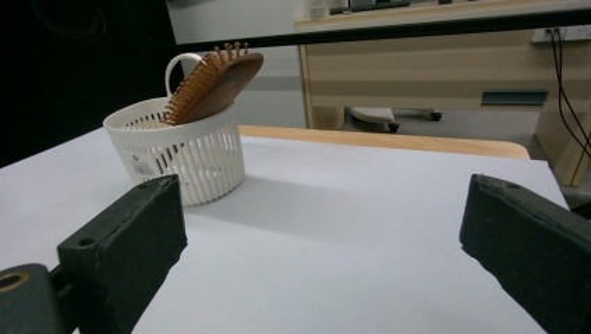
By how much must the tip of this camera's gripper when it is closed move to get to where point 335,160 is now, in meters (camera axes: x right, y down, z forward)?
(0.046, -0.015, 0.299)

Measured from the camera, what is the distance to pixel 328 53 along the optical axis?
1430 mm

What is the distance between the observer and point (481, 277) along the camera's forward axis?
0.222 meters

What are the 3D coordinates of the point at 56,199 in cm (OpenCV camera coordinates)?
(-32.3, 4.5, 40.7)

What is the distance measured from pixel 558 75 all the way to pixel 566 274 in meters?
1.429

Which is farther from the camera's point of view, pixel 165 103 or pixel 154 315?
pixel 165 103

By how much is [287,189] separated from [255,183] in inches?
1.86

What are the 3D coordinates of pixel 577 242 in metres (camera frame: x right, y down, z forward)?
(0.056, 0.015, 0.060)

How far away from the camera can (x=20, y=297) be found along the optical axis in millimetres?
53

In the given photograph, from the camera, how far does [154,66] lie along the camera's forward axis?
149.9 cm

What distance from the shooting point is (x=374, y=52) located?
1343mm

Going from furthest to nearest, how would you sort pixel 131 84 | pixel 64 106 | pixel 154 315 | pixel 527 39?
pixel 131 84 > pixel 64 106 > pixel 527 39 > pixel 154 315

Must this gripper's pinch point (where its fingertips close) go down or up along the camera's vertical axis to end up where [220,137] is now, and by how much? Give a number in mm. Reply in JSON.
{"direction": "up", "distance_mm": 39}

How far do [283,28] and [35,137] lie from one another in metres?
1.179

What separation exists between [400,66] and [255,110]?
0.803 metres

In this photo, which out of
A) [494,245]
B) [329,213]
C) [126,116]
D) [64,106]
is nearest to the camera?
[494,245]

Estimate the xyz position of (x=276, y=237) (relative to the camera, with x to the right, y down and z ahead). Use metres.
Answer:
(-0.017, 0.068, 0.289)

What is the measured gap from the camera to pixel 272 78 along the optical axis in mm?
1586

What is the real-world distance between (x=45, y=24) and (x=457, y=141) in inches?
63.09

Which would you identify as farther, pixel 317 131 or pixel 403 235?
pixel 317 131

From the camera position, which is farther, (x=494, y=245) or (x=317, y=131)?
(x=317, y=131)

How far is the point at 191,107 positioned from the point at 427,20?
1187 mm

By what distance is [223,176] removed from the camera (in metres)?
0.354

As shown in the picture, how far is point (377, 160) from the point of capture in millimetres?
398

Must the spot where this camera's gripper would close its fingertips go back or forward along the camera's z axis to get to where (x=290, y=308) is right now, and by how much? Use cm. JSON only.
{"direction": "forward", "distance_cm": 10.6}

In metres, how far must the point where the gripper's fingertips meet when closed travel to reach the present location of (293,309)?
0.143

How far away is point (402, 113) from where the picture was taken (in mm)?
2158
